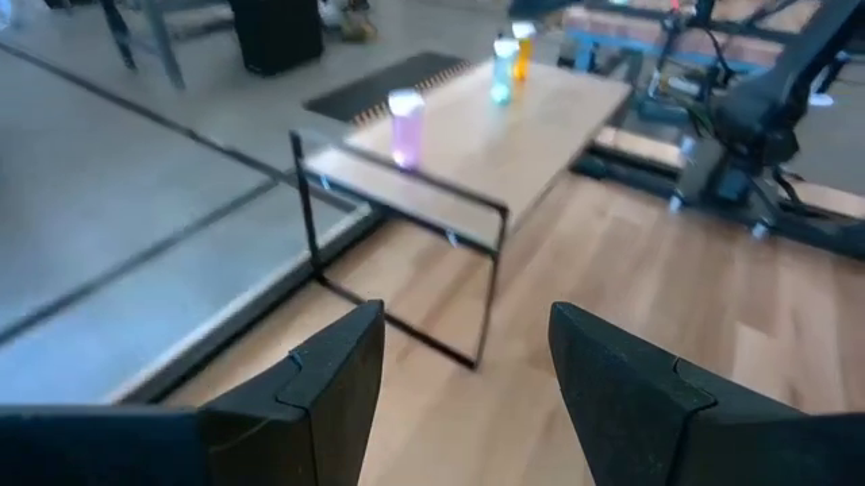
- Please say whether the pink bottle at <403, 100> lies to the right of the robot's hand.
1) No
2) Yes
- 1
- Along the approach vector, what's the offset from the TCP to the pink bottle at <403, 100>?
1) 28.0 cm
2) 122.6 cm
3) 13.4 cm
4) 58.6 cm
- 1
